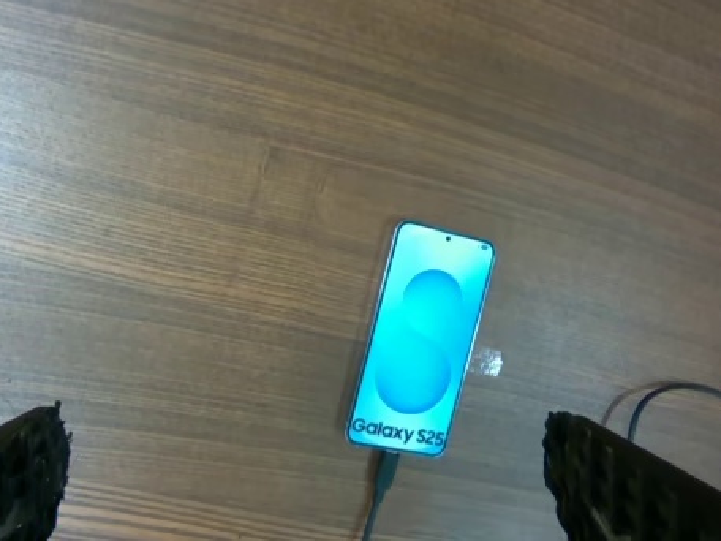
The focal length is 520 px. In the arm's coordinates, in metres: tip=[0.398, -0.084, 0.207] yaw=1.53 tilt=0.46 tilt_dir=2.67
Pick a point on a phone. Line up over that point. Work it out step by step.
Phone: at (438, 266)
Spot straight below the gripper: (241, 297)
Offset right in the picture ≈ 0.125 m
Offset up in the picture ≈ 0.019 m
Picture right, in the arm's axes = (cos(yaw), sin(yaw)) = (cos(1.53), sin(1.53)) = (0.041, 0.999)
Picture up, in the arm's axes = (-sin(yaw), cos(yaw)) = (-0.999, 0.041)
Move = offset right * picture right + offset up * picture up = 0.125 * (0.041, 0.999) + 0.019 * (-0.999, 0.041) = (-0.014, 0.126) m
New position = tip + move = (0.398, -0.084) + (-0.014, 0.126) = (0.384, 0.042) m
Distance to move = sqrt((-0.014)^2 + 0.126^2) = 0.127 m
Lined up to begin with (within 0.02 m)? 0.127 >= 0.02, so no
